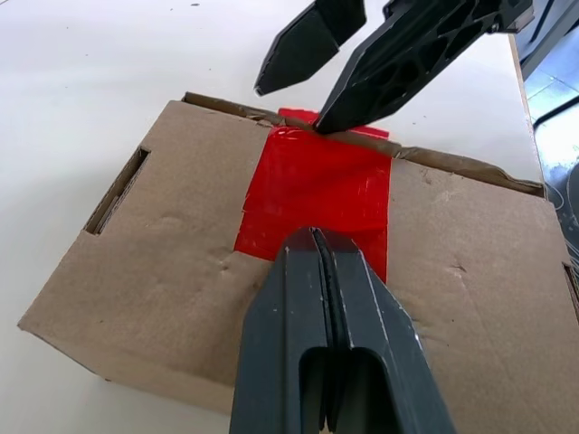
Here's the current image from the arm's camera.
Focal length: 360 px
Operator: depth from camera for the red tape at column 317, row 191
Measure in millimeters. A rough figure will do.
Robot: 114
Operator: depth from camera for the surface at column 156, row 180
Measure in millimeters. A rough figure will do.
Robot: 109
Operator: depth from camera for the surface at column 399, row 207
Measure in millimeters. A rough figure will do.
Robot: 114
